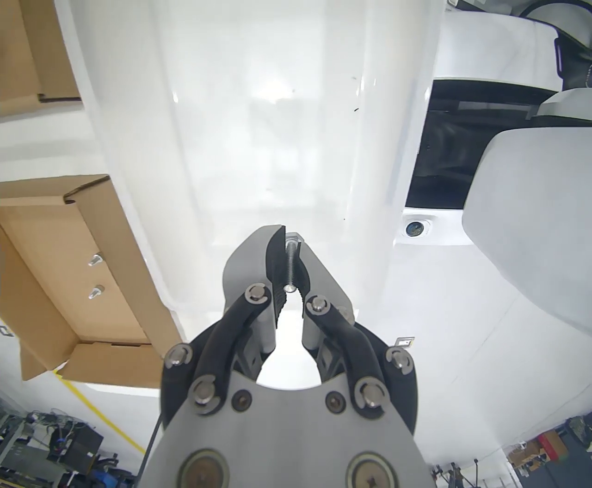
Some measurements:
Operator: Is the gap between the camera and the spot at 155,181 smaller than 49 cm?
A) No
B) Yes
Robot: B
